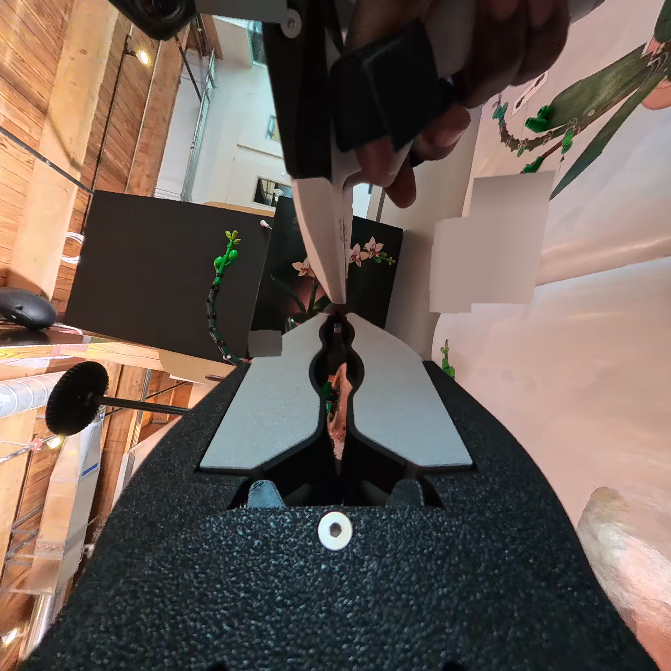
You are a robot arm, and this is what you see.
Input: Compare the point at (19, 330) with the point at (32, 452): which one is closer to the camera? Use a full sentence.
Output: Looking at the point at (19, 330) and the point at (32, 452), what sits nearer the lens is the point at (19, 330).
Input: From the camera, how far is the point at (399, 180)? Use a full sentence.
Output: The distance from the camera to the point at (399, 180) is 12 centimeters.
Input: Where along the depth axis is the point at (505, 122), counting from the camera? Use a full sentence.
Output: From where the picture was taken, the point at (505, 122) is about 22 centimeters away.
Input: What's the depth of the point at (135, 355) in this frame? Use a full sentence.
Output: The point at (135, 355) lies at roughly 267 centimeters from the camera.
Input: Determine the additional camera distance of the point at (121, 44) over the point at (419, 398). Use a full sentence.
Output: Behind the point at (419, 398), at a greater camera distance, sits the point at (121, 44), by 315 centimeters.
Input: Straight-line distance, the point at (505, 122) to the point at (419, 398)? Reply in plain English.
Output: Straight-line distance, the point at (505, 122) to the point at (419, 398): 26 centimeters.
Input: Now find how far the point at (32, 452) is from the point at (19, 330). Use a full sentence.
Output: The 3D distance between the point at (19, 330) and the point at (32, 452) comes to 170 centimeters.
